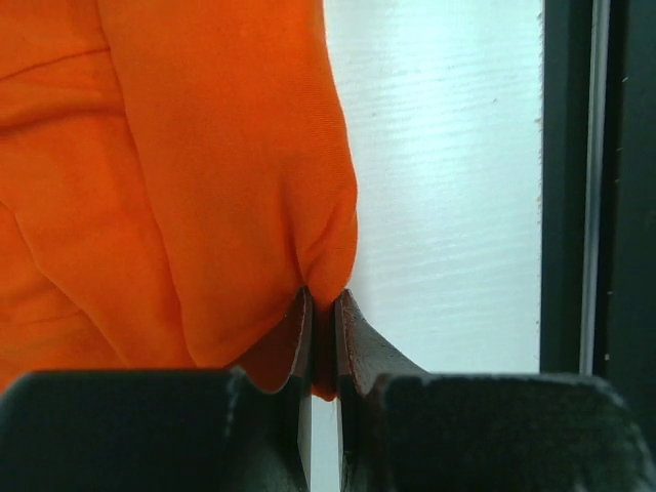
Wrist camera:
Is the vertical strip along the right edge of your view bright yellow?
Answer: No, it is black with a grey line running along it.
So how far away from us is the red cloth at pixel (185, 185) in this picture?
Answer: approximately 14.9 centimetres
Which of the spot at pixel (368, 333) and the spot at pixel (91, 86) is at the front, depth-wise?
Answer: the spot at pixel (368, 333)
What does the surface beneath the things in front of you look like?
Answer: A smooth white surface
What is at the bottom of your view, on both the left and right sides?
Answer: Your dark gripper fingers
